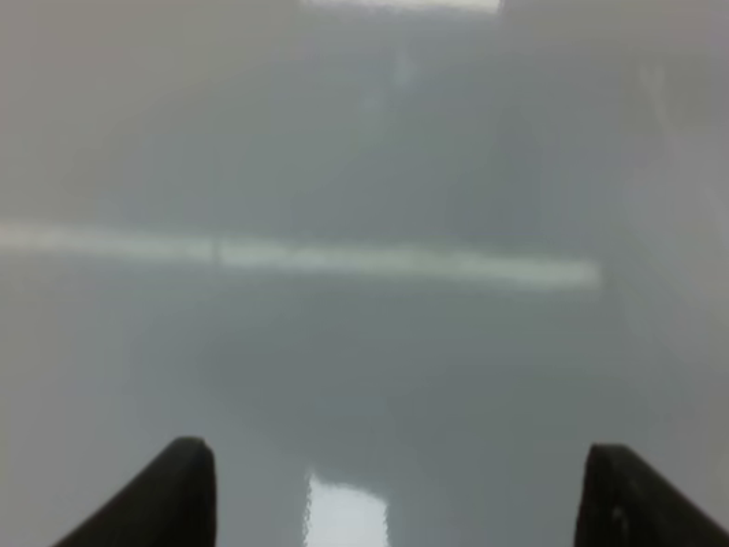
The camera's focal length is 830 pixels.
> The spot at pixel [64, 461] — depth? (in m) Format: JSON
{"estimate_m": 0.282}
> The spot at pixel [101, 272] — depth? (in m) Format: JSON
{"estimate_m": 0.292}
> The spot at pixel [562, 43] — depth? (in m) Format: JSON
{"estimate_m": 0.298}
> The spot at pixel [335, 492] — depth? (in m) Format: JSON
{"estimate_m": 0.277}
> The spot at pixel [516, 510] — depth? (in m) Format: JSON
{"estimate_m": 0.274}
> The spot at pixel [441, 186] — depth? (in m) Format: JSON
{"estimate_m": 0.292}
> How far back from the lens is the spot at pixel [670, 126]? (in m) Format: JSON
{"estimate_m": 0.293}
